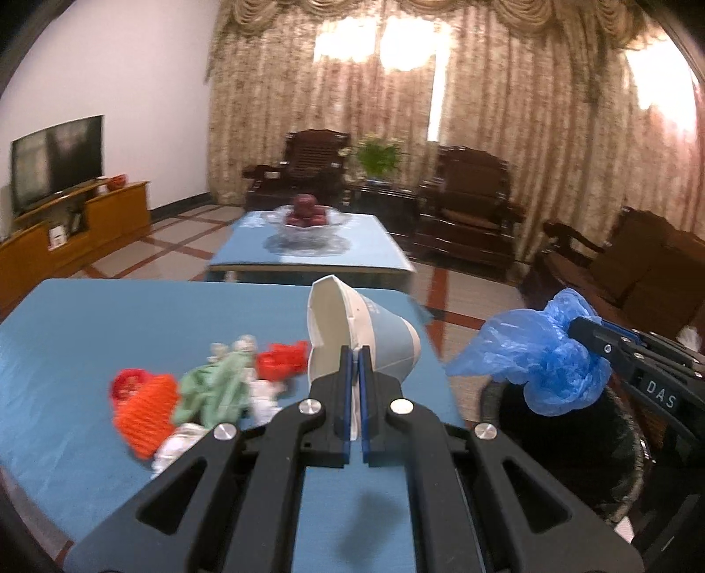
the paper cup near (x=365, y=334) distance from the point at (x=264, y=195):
8.1ft
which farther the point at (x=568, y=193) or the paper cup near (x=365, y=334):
the point at (x=568, y=193)
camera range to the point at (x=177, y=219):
9.1ft
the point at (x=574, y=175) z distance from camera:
6.3ft
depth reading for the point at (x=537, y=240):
7.6ft
